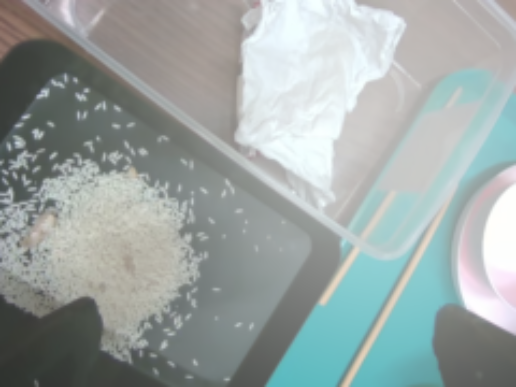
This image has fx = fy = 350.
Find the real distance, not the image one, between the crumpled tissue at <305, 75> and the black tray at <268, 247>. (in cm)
About 14 centimeters
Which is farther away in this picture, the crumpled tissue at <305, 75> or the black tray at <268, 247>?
The black tray
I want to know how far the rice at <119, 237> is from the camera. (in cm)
About 27 centimeters
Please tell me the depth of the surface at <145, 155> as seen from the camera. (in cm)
About 28 centimeters
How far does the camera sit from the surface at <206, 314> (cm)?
About 28 centimeters
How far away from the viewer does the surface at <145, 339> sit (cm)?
About 28 centimeters
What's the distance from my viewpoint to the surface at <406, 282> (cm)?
About 31 centimeters
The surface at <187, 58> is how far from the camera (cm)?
About 29 centimeters
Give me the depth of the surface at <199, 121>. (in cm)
About 29 centimeters
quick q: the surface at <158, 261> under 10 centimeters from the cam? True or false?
False
